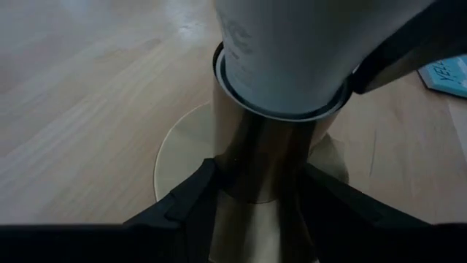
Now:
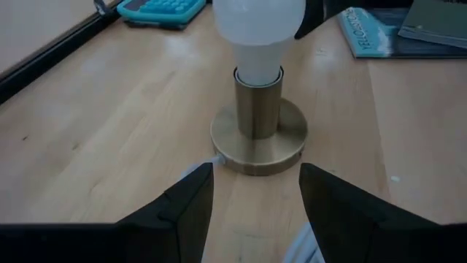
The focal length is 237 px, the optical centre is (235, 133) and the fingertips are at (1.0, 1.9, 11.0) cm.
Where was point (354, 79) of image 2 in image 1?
[432, 124]
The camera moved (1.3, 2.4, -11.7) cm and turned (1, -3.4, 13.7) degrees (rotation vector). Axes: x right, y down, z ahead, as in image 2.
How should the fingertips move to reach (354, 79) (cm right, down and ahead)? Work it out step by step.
Match in image 1: (432, 124)
Lens distortion: small
With the camera's turn undone = (432, 124) rotated by (-1, 3.4, -13.7) degrees = (449, 77)
Disparity in x = 449 - 354 = 95 px
Pixels from centre = 449 - 235 = 214 px
Depth = (focal length · move right - pixels from centre · move ahead) / disparity = (237 · 1.3 - 214 · (-11.7)) / 95 = (308.1 - (-2503.8)) / 95 = 2811.9 / 95 = 29.6 cm
Right of the camera ≈ 15.1 cm
Down from the camera ≈ -6.7 cm
From the fingertips = (right, down, depth) - fingertips = (15.1, -6.7, 29.6) - (1.0, 1.9, 11.0) = (14.1, -8.6, 18.6) cm
Between the fingers? no
